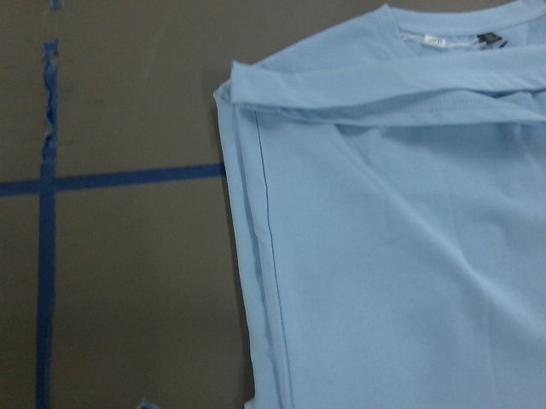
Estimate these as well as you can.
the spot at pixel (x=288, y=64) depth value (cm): 30.2
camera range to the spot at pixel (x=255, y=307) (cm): 24.7
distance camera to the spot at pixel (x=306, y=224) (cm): 26.4
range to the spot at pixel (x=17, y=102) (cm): 27.0
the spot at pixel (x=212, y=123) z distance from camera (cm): 28.2
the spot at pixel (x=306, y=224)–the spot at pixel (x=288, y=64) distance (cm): 12.7
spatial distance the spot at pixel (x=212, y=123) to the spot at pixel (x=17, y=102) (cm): 13.3
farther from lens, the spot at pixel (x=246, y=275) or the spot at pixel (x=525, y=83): spot at pixel (x=525, y=83)
